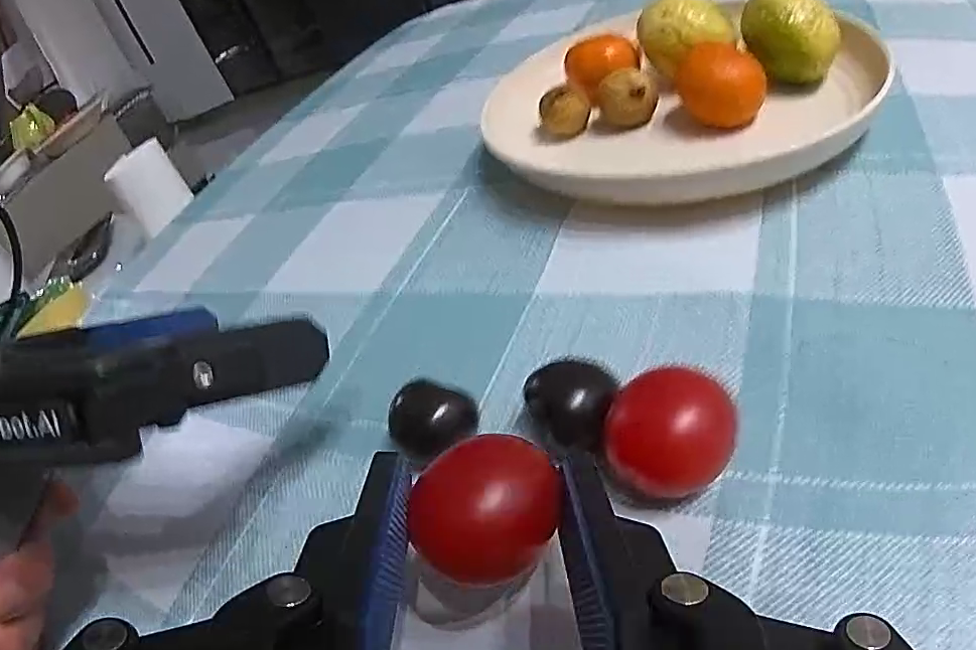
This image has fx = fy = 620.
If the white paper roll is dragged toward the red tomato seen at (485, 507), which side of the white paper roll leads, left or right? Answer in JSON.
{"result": "right"}
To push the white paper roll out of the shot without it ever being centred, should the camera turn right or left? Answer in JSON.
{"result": "right"}
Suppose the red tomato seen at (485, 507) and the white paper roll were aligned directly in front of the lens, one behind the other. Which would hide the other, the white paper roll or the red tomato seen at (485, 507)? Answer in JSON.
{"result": "the red tomato"}
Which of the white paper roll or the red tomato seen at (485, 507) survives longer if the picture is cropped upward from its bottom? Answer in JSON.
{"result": "the white paper roll"}
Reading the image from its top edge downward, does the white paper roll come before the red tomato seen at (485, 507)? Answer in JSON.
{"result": "yes"}
